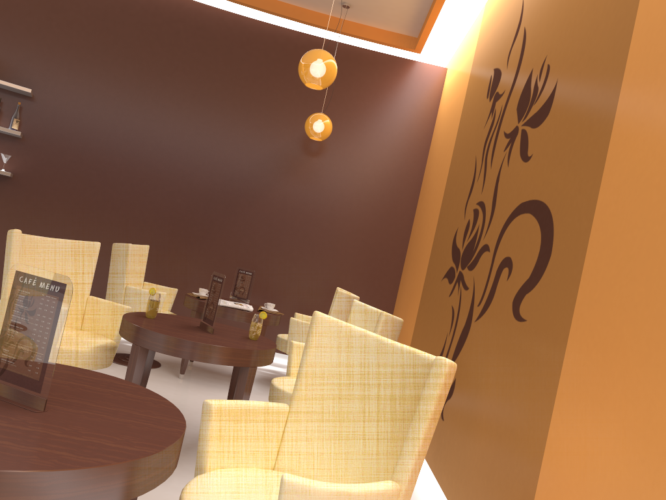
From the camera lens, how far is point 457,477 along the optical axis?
9.95ft

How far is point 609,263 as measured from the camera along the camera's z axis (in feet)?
6.39

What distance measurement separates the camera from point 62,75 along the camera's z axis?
6146 millimetres

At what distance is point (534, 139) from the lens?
302 centimetres

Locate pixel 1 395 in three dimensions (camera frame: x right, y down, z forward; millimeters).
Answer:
(-836, 367, 1454)

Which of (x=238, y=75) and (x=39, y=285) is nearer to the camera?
(x=39, y=285)

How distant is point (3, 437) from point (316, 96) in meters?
5.96

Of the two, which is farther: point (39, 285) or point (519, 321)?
point (519, 321)

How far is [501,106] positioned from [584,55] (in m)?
1.27

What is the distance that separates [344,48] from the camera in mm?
6778

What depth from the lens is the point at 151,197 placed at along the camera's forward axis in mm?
6466

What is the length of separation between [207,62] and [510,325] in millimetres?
5096

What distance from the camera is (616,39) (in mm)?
2296

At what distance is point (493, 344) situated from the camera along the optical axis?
2945mm

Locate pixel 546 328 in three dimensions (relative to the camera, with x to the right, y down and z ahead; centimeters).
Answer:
(86, 32, 233)

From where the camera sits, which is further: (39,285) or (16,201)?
(16,201)

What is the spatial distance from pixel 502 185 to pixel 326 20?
4.02 m

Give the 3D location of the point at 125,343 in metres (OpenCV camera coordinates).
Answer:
(-2.07, 0.93, 5.78)

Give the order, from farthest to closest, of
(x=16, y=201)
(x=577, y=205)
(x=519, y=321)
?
(x=16, y=201), (x=519, y=321), (x=577, y=205)

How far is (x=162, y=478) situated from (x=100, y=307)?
97.5 inches

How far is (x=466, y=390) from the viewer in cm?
322

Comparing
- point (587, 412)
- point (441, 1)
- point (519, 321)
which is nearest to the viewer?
point (587, 412)

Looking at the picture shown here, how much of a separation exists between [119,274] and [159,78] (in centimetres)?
270
